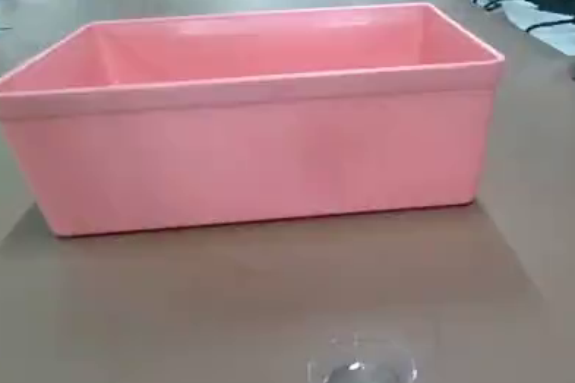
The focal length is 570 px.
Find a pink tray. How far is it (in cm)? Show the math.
Pixel: (249, 133)
Edge pixels: (5, 135), (493, 96)
Span in the image = √((493 − 5)² + (135 − 96)²) = 490 px
Physical span ≈ 30.1 cm
Depth = focal length × physical span ÷ span in the image = 570 × 30.1 ÷ 490 = 35.0 cm
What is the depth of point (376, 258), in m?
0.355
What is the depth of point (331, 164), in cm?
37.4
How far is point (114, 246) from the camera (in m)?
0.378
